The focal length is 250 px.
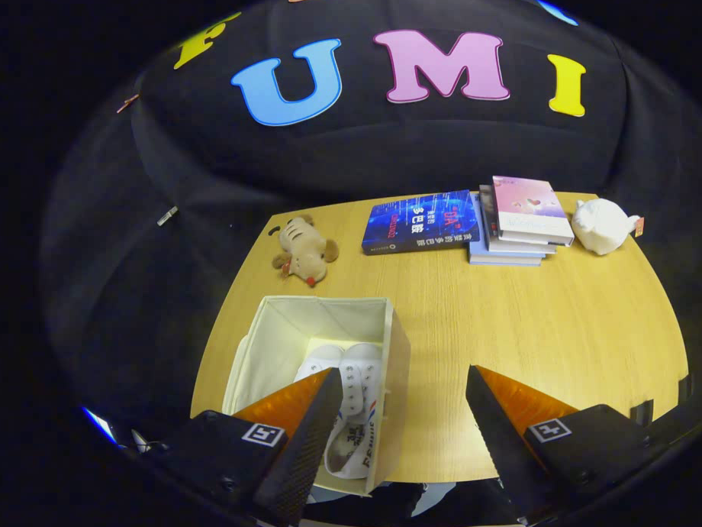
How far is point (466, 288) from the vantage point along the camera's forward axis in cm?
45.0

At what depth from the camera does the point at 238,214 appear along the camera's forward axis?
1021 millimetres

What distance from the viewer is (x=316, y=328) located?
1.356 ft

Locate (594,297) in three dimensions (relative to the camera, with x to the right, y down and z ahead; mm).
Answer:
(470, 72, 314)

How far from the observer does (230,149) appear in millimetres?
763

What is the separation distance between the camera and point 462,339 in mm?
379

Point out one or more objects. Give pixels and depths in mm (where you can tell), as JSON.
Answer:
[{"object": "wooden table", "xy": [559, 319], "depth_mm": 324}, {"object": "small brown plush toy", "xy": [305, 250], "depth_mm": 596}, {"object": "white plush", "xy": [601, 224], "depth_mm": 324}, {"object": "cream fabric storage box", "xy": [396, 350]}, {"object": "blue book", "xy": [420, 221], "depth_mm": 551}]

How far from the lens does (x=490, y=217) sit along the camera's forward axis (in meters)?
0.490

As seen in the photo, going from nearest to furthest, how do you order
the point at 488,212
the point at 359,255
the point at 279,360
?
the point at 279,360 < the point at 488,212 < the point at 359,255

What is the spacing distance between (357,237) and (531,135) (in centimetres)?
66.6

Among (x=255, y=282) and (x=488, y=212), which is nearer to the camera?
(x=488, y=212)

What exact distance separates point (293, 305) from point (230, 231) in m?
0.901

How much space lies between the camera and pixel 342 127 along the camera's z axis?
2.156ft

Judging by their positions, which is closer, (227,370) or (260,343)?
(260,343)

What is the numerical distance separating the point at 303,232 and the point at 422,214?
12.04 inches

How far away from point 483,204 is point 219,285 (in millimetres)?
1094

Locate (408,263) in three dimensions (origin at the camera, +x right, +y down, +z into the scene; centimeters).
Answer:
(12.7, -0.1, 54.6)

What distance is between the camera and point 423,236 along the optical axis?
1.687 feet
